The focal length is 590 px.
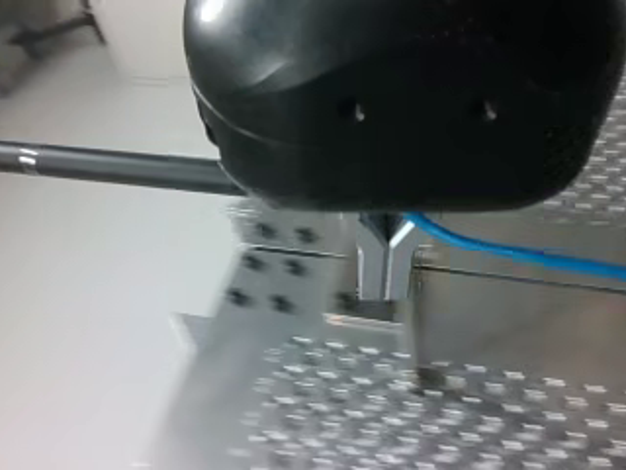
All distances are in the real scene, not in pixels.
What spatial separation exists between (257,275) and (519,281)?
0.168m

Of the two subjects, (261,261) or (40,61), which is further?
(40,61)

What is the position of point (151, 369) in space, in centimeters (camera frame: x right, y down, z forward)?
(-33.2, 27.7, 123.9)

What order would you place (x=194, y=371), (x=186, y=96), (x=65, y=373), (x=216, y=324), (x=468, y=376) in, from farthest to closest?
(x=186, y=96)
(x=65, y=373)
(x=216, y=324)
(x=194, y=371)
(x=468, y=376)

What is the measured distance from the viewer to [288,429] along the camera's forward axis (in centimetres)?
31.5

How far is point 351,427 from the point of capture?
0.310 metres

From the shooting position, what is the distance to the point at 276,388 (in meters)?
0.334

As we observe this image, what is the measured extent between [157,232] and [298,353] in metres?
1.226

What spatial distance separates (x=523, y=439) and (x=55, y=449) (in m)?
1.086

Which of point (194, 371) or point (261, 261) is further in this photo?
point (261, 261)

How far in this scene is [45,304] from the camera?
1401mm

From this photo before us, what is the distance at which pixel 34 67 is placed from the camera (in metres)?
2.145

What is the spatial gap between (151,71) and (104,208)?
54.4 centimetres

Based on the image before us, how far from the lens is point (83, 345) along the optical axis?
51.34 inches

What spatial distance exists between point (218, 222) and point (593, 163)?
3.845 feet

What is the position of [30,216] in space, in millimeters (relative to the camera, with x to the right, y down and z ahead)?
(-748, -49, 1619)

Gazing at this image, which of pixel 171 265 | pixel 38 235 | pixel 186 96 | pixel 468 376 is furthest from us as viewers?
pixel 186 96

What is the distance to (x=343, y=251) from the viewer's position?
399 mm

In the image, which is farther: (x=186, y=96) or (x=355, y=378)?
(x=186, y=96)

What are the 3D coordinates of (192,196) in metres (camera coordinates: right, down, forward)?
(-0.318, -0.101, 1.593)

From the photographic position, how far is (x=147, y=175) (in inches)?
21.35

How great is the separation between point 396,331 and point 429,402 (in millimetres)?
49

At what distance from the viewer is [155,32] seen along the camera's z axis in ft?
5.900
